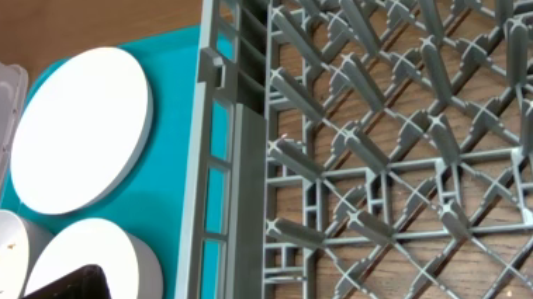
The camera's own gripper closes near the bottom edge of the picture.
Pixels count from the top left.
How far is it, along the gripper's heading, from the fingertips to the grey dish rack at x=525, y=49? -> Still 229 mm.
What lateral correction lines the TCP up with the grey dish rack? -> 133 mm to the right, roughly.
